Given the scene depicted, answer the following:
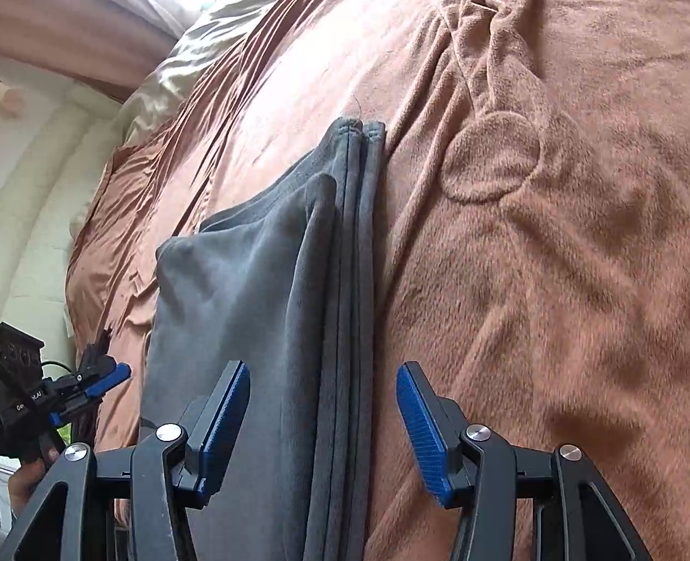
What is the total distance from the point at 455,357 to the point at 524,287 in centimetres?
4.7

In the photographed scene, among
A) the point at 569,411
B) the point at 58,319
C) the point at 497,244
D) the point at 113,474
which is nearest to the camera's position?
the point at 113,474

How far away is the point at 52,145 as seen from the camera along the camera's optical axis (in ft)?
3.662

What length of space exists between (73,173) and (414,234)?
1.729 metres

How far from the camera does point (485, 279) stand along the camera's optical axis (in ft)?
0.521

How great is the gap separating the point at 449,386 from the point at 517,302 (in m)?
0.050

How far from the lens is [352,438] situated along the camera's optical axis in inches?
5.96

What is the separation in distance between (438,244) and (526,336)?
0.071 m

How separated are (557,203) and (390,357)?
0.120 meters

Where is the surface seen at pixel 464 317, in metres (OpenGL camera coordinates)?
(0.058, -0.018, -0.158)

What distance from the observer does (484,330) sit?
149 mm

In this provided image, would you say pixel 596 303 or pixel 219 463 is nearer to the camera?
pixel 219 463

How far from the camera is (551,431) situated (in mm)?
112

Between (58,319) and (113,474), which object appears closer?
(113,474)

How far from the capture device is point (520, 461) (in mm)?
69

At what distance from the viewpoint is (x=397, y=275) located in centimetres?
19.0

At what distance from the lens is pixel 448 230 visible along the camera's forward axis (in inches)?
7.17

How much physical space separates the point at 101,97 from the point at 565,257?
2.059 m

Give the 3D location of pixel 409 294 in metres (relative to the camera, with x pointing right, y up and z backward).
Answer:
(0.035, -0.007, -0.182)

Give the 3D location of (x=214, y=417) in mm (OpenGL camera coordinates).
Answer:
(-35, -37, -82)

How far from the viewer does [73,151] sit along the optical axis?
47.23 inches

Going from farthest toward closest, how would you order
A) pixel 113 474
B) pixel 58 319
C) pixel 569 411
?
pixel 58 319, pixel 569 411, pixel 113 474

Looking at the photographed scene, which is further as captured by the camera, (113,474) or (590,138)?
(590,138)
